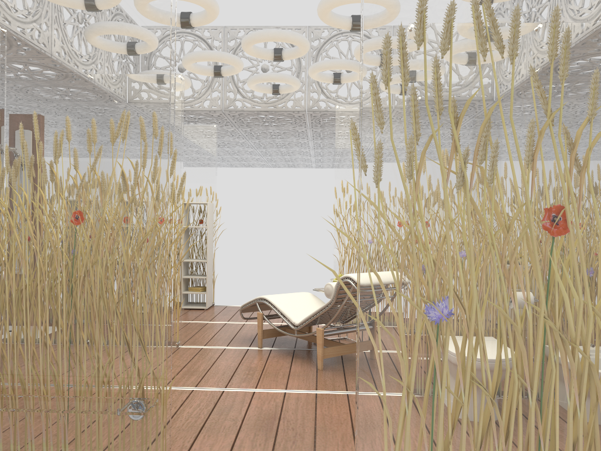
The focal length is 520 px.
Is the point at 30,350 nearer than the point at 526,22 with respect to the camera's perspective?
No

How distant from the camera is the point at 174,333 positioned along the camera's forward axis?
16.3 feet

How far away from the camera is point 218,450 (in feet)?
8.99

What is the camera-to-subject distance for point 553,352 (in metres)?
1.15

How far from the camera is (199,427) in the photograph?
3041 mm

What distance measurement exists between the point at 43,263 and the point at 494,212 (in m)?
2.12

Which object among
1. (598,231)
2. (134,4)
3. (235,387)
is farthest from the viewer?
(235,387)

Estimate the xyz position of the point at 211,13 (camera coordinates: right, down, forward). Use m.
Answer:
(-0.77, -1.82, 4.49)

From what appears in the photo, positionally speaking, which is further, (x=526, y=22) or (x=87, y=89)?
(x=87, y=89)

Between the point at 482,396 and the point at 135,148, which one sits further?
the point at 135,148

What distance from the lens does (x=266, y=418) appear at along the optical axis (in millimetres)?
3185

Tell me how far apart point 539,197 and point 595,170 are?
0.14 m

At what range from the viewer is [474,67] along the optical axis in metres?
1.15

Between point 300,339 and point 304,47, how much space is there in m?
3.00

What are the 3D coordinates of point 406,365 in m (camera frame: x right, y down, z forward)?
(0.24, 0.31, 1.16)

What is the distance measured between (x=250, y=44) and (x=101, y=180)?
3254mm

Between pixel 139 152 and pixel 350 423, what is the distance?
6.50ft

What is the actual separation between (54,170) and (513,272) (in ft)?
6.99

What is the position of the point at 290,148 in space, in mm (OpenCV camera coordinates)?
(-206, -1630, 11074)

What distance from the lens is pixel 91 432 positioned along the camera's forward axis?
2.46 m

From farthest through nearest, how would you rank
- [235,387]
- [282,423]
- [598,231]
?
[235,387] → [282,423] → [598,231]

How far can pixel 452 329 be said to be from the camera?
116 centimetres

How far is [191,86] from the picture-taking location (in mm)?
7551
